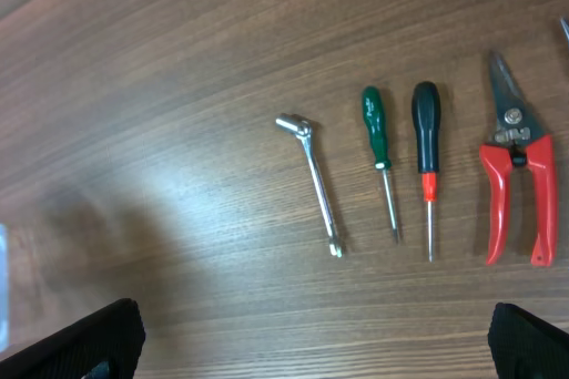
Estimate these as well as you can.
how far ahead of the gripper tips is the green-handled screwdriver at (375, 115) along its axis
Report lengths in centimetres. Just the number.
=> 23.4
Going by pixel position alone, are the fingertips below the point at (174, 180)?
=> yep
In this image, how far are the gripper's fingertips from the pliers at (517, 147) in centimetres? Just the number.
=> 24.9
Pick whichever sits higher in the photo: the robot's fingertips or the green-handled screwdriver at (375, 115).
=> the green-handled screwdriver at (375, 115)
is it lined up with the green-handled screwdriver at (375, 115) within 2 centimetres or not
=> nope
